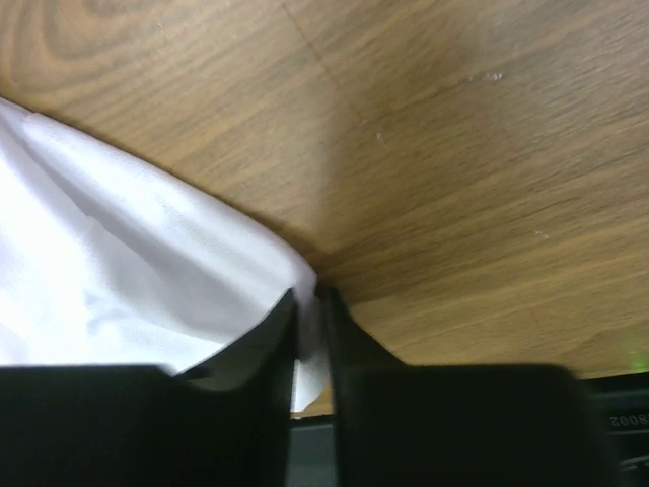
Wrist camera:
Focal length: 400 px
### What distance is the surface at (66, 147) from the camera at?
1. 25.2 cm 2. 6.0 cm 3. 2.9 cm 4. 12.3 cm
4

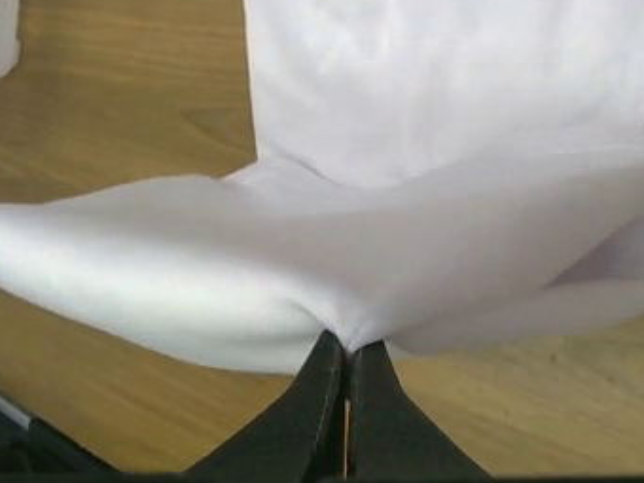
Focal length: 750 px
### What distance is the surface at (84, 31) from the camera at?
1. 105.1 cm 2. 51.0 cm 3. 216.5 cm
2

